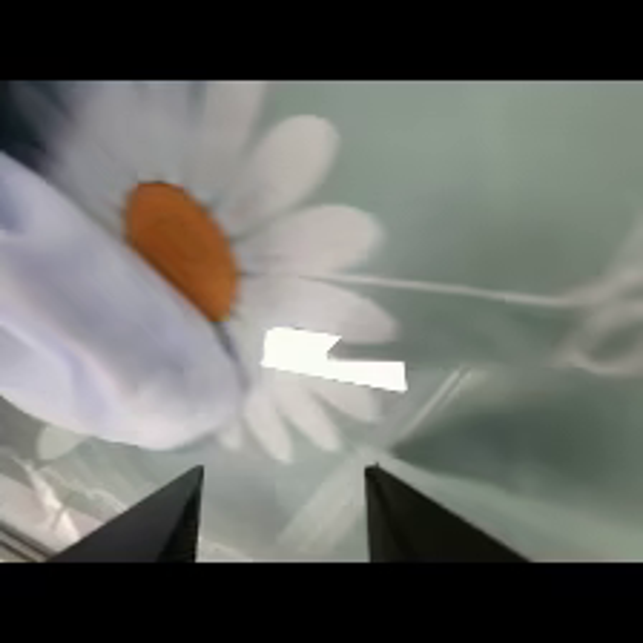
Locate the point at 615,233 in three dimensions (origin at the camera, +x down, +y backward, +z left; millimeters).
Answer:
(-19, -104, -53)

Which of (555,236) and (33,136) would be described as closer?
(555,236)

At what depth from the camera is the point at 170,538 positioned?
154 millimetres

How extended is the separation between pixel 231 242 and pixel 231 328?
0.088ft

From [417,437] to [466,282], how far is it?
46 millimetres

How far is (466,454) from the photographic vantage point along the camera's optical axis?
15.1cm

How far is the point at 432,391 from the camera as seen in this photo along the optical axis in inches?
5.78

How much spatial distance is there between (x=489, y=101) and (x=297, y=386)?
8.9 centimetres

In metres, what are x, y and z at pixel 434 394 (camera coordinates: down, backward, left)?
(0.008, -0.147, -0.035)

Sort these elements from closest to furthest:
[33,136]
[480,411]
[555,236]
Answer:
[555,236], [480,411], [33,136]

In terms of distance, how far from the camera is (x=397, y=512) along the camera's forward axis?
16.2 centimetres

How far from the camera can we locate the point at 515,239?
0.115 metres

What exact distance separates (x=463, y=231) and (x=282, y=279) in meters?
0.049

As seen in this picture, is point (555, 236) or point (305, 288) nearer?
point (555, 236)

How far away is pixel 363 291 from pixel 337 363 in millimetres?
23

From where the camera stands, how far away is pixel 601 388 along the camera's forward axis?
12.1 cm

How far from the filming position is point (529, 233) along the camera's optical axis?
0.112 m

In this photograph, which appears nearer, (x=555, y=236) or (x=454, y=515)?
(x=555, y=236)

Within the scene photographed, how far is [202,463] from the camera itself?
0.224 meters

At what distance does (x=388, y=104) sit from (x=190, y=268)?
7.5cm

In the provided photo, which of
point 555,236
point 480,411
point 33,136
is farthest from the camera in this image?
point 33,136

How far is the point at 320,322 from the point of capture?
156 mm

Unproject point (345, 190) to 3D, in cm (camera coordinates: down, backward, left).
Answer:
(-3.4, -13.2, -1.3)
